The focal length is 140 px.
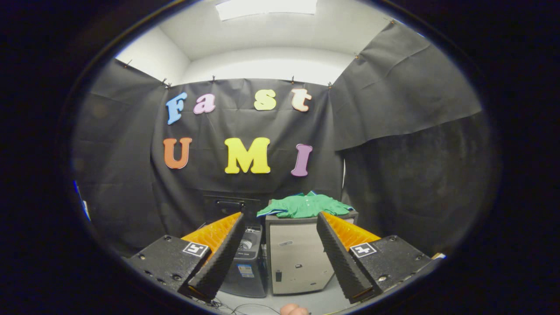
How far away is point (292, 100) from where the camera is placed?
119.9 centimetres

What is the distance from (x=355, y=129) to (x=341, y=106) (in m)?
0.327

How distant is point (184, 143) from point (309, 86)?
4.458 feet

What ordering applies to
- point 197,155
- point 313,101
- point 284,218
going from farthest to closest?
point 313,101, point 197,155, point 284,218

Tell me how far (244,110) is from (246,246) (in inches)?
45.91

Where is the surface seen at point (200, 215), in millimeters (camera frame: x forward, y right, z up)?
(1012, -753, -576)

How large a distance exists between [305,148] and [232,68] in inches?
51.57

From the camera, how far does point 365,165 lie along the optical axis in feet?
2.769

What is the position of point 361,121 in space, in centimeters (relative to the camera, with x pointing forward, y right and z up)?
(80.5, 51.7, 29.1)

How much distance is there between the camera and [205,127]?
105.8 cm

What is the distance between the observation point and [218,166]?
3.477 ft

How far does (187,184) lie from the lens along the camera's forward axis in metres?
1.010

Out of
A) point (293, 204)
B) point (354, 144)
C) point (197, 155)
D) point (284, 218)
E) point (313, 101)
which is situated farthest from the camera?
point (313, 101)

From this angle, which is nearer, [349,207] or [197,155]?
[349,207]

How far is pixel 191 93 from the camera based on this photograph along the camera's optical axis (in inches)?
41.24

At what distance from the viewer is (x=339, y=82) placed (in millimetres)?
1034

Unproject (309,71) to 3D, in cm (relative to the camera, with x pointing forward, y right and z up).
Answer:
(128.4, 28.7, 116.8)

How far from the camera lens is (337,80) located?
1059mm

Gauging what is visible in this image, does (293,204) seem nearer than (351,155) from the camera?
Yes

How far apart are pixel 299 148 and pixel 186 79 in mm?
1649

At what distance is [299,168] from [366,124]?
25.58 inches

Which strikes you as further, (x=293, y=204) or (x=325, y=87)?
(x=325, y=87)

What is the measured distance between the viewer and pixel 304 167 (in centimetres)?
114.8
